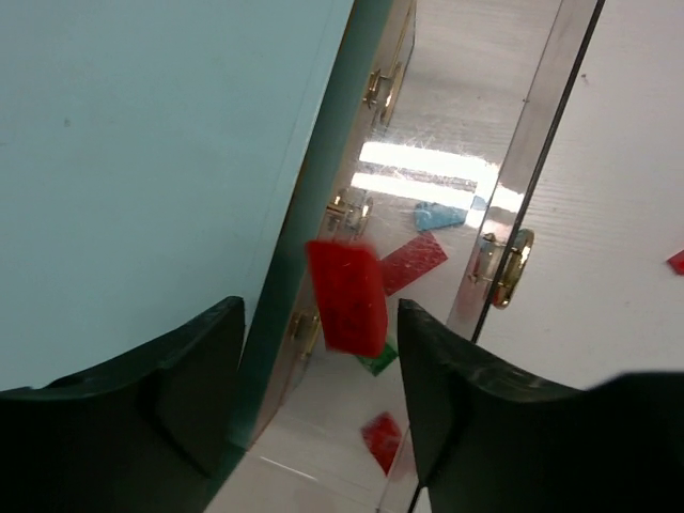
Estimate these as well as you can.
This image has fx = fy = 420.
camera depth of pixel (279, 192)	17.4 cm.
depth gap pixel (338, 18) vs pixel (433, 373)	7.5 cm.
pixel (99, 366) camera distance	8.7 cm.
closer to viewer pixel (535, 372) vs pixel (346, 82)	Pixel (346, 82).
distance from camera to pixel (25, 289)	20.0 cm.
